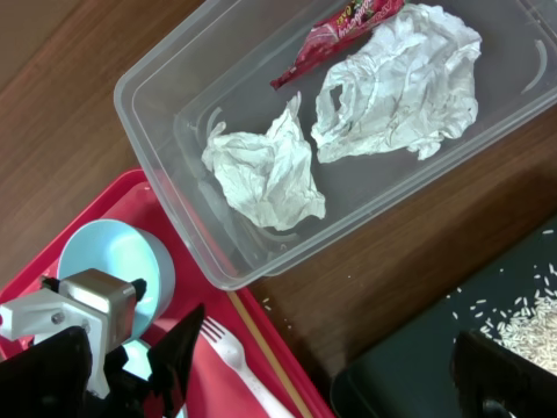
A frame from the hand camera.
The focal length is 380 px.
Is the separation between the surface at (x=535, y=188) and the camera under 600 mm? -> yep
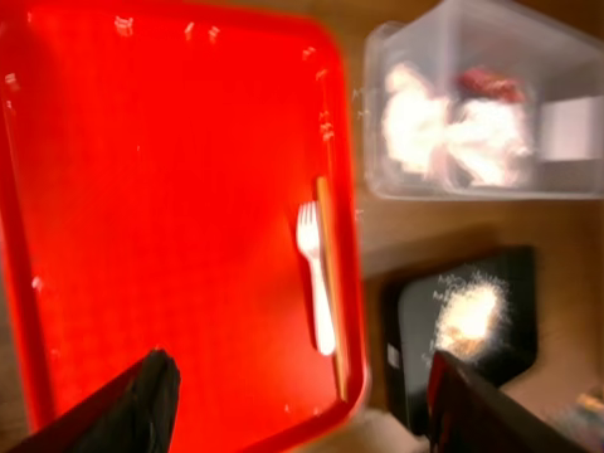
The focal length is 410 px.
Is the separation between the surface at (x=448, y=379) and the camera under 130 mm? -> yep
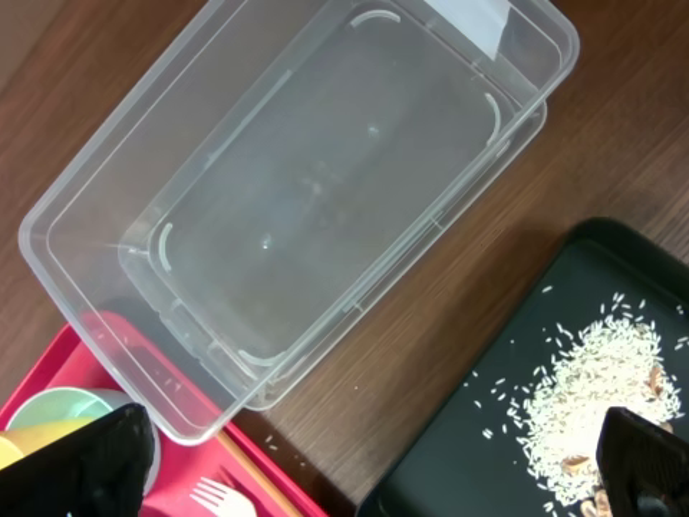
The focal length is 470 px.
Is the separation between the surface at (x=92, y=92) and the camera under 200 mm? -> nope
